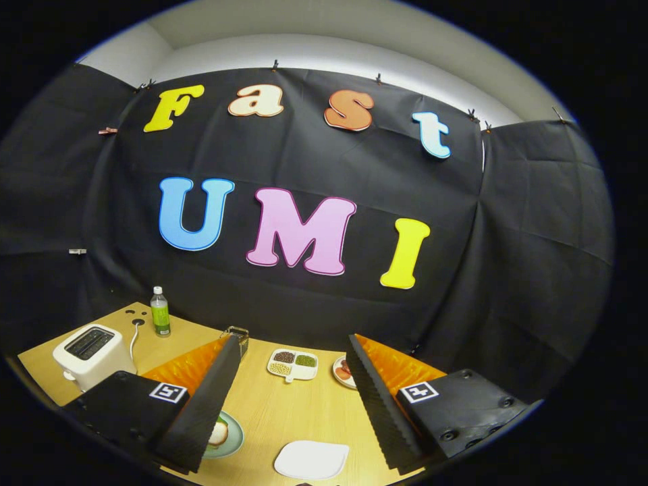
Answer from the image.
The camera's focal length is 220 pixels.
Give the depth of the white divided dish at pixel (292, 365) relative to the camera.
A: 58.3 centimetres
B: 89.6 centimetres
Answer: A
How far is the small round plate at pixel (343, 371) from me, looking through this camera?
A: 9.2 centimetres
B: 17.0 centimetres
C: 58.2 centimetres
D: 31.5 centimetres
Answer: C
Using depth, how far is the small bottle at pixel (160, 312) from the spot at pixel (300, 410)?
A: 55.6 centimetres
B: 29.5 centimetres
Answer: A
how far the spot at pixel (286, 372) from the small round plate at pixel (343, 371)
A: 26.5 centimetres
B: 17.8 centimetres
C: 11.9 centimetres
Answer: B
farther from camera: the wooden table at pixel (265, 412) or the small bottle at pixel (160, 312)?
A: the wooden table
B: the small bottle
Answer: B
